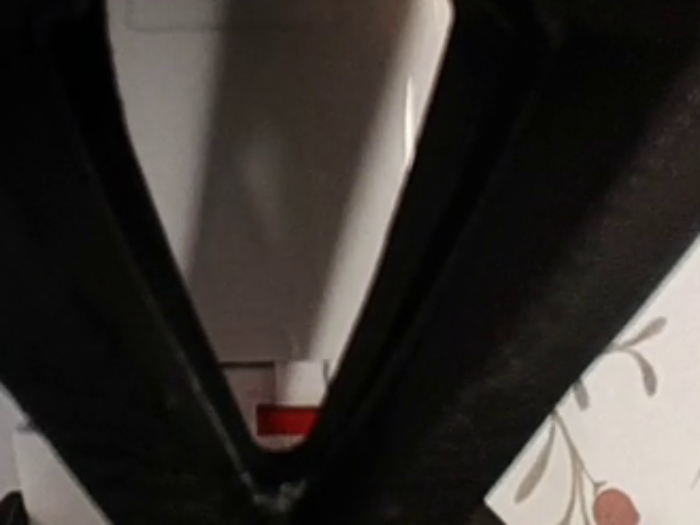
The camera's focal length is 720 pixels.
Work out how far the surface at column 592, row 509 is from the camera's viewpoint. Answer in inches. About 4.4 in
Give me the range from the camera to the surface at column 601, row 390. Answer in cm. About 11.3 cm
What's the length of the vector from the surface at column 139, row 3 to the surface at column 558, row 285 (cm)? About 6.7 cm
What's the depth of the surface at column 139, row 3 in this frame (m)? About 0.084 m
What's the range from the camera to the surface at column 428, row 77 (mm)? About 90 mm
